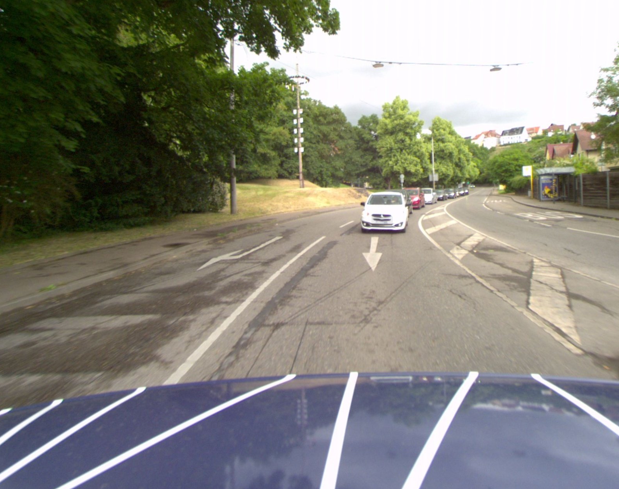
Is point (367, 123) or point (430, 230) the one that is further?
point (367, 123)

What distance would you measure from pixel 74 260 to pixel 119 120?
20.3 feet

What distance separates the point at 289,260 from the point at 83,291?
4.00 metres

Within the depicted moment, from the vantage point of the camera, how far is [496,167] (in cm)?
5218

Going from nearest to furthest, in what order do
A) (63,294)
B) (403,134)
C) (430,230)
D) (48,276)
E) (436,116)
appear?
(63,294) < (48,276) < (430,230) < (403,134) < (436,116)

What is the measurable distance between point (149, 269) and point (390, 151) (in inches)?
1858

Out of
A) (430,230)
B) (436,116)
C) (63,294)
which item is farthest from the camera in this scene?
(436,116)

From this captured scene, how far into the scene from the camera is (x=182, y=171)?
44.9 ft

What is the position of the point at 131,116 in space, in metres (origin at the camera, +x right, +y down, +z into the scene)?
(-7.07, -5.24, 14.82)

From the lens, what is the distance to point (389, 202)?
1496 cm

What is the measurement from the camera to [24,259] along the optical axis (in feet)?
32.4

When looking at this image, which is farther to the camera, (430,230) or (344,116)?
(344,116)

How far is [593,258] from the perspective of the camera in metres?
7.61

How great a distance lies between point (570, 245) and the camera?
30.7 ft

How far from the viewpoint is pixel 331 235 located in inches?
515

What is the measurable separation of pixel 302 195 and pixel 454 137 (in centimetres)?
4303

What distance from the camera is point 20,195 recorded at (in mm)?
10196

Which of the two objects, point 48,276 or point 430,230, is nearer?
point 48,276

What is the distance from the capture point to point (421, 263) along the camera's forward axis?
25.5 ft

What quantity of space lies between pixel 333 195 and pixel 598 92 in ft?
76.0

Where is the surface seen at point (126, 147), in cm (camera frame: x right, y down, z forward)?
(-650, -358, 1345)

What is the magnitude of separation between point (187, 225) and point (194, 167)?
253cm

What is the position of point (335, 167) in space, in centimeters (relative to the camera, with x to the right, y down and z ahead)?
(556, -1514, 6836)
